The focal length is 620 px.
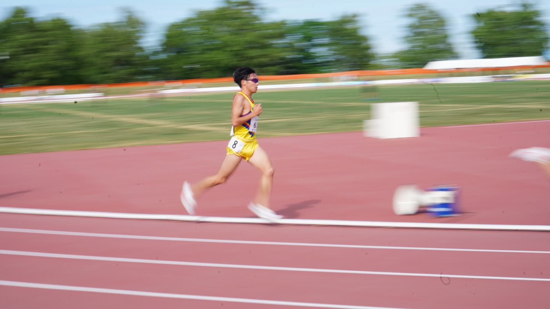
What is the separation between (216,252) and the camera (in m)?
6.67

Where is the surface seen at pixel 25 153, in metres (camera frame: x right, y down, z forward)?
(-6.89, -0.03, 17.12)

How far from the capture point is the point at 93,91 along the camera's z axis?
183 ft

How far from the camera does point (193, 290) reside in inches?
215

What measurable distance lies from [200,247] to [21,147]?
14081mm

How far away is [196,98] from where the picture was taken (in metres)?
46.7

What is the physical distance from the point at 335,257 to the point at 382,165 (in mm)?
6572

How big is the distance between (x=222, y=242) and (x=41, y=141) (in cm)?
1564

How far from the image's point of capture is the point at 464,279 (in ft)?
18.4

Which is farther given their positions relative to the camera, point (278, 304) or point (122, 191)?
point (122, 191)

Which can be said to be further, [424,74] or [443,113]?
[424,74]

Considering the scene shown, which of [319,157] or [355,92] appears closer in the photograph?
[319,157]

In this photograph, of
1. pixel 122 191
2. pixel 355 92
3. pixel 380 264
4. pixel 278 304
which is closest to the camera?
pixel 278 304

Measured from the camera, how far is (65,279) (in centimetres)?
585

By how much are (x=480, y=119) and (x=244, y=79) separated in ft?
58.4

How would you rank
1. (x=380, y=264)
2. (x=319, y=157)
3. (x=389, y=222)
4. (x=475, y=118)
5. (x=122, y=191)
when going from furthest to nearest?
(x=475, y=118), (x=319, y=157), (x=122, y=191), (x=389, y=222), (x=380, y=264)

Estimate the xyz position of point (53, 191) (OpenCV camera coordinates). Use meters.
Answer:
(-3.90, 0.65, 10.91)

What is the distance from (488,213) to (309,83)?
51.6m

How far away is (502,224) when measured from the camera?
7695 mm

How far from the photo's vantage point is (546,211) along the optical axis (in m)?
8.40

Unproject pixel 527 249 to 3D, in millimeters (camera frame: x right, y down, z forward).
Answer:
(2676, 1007, 6578)

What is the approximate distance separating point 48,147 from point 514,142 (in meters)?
13.3

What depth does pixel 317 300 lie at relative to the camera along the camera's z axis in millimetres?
5168
